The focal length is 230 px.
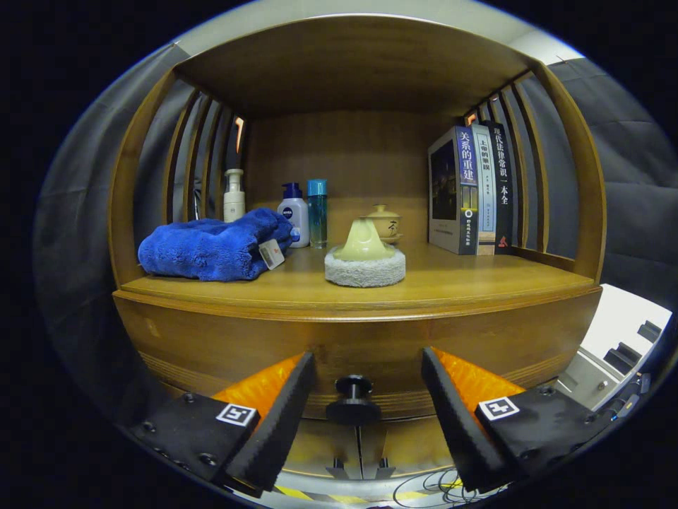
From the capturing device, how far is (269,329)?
15.0cm

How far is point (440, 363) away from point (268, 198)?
0.502m

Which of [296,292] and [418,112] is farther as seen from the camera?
[418,112]

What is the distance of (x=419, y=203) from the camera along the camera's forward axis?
477 millimetres

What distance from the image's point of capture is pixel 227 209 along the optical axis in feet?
1.344

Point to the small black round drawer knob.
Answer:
[352, 400]

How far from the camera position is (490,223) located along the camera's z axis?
0.298 metres

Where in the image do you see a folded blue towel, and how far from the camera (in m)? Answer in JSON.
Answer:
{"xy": [211, 247], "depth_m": 0.197}

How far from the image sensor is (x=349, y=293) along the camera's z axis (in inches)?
6.88

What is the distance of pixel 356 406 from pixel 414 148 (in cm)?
53.6

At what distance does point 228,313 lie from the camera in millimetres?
155

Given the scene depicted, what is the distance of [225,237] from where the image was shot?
204 mm

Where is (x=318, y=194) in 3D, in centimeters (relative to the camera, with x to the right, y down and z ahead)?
(-3.8, -12.4, 40.6)

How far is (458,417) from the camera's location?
0.058 meters

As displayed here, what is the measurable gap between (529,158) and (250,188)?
22.24 inches

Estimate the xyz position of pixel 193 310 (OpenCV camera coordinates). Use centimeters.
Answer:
(-12.2, 5.0, 15.7)

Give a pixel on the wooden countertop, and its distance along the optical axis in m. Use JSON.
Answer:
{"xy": [472, 279], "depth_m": 0.190}

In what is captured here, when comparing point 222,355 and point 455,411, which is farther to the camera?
point 222,355

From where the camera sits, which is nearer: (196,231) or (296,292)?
(296,292)

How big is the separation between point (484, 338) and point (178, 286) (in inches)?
10.98
